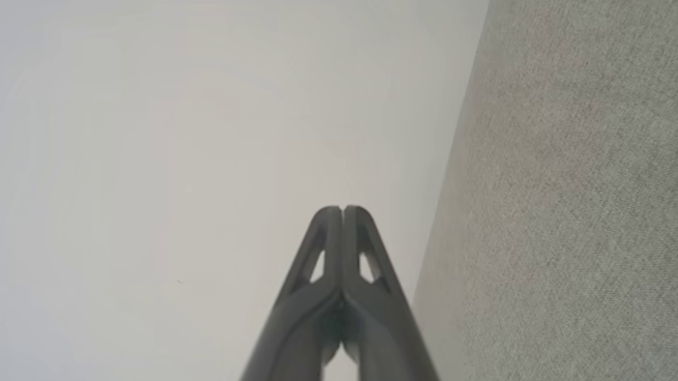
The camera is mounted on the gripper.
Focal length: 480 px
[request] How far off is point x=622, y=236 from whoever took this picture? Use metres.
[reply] 0.189 m.
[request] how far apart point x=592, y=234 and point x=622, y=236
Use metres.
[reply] 0.018 m.
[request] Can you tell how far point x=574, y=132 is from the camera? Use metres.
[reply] 0.221 m.
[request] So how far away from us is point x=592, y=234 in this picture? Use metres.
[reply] 0.207 m.
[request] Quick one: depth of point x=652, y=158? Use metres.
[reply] 0.173 m.
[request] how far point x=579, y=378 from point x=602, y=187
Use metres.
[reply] 0.085 m.
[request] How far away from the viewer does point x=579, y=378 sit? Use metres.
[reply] 0.217 m.
